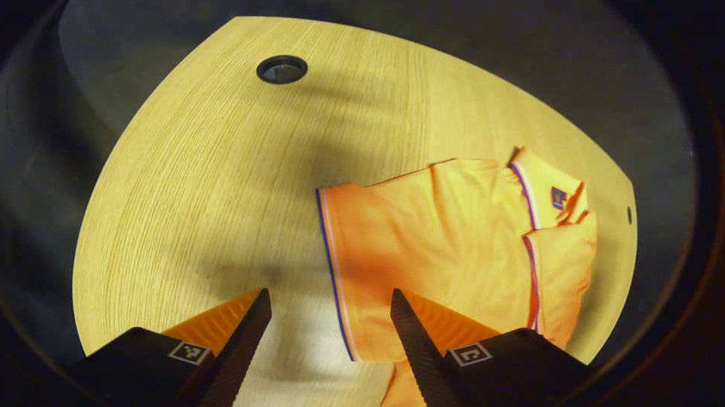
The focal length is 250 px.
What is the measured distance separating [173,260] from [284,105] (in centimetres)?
17.4

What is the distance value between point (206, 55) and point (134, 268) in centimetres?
27.4

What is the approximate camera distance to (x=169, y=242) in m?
0.14

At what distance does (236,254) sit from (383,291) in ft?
0.36

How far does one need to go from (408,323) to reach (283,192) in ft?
0.42

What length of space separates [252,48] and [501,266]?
0.37 m

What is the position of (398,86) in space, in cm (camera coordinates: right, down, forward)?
(4.1, -13.7, 22.4)

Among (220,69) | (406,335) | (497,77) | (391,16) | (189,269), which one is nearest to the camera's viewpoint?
(406,335)

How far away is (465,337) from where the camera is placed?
8.9 centimetres

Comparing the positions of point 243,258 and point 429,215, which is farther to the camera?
point 429,215

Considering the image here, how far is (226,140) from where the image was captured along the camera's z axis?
0.17m

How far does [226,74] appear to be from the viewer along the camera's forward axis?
18.8 cm

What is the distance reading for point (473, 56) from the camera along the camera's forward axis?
27.3cm

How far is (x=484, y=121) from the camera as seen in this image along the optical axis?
237mm

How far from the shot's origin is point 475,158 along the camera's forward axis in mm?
216

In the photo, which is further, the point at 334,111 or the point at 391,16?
the point at 391,16

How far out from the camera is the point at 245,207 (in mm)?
158

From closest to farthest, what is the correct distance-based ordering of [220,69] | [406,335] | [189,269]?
[406,335]
[189,269]
[220,69]

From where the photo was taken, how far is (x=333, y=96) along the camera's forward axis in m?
0.20

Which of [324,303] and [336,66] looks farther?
[336,66]

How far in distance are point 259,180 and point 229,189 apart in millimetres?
24

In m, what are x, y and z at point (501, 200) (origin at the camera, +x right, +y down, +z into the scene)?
(0.136, -0.002, 0.208)

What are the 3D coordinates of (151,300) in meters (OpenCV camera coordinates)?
(-0.158, 0.089, 0.118)
